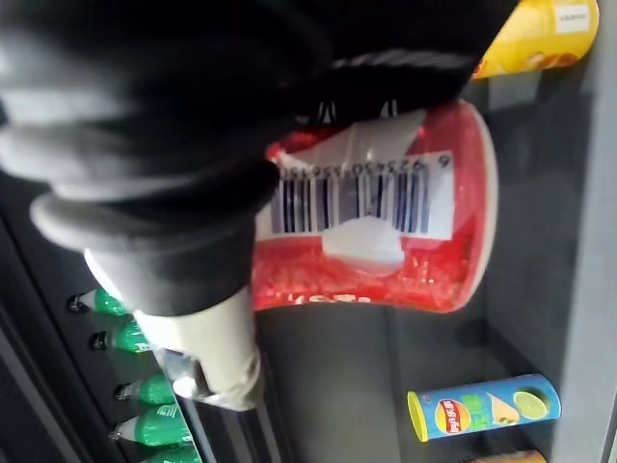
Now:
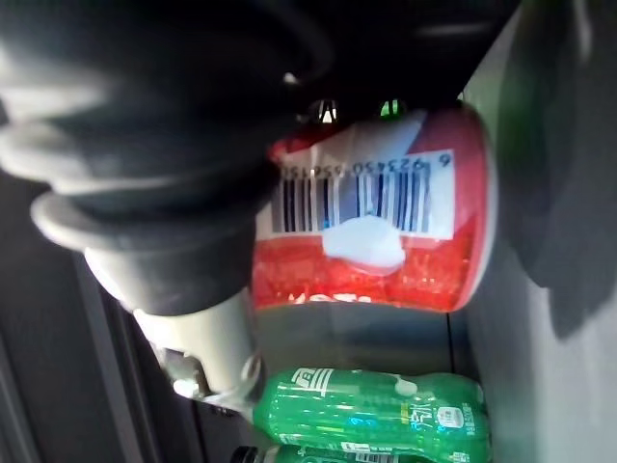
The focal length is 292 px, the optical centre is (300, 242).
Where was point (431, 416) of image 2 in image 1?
hidden
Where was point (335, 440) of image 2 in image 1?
hidden
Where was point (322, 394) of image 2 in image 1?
hidden
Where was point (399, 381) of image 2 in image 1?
hidden
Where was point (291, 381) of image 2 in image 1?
hidden
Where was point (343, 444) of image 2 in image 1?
hidden
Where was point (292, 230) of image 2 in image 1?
moved
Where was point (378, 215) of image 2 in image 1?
moved
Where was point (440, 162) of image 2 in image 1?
moved
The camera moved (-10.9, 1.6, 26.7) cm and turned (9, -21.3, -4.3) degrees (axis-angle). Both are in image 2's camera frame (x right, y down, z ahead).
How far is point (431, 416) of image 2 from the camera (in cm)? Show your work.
In image 1: hidden, so can't triangulate
Depth by eye ≈ 19.7 cm
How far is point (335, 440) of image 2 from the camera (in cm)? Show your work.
In image 1: hidden, so can't triangulate
Depth by eye ≈ 21.3 cm
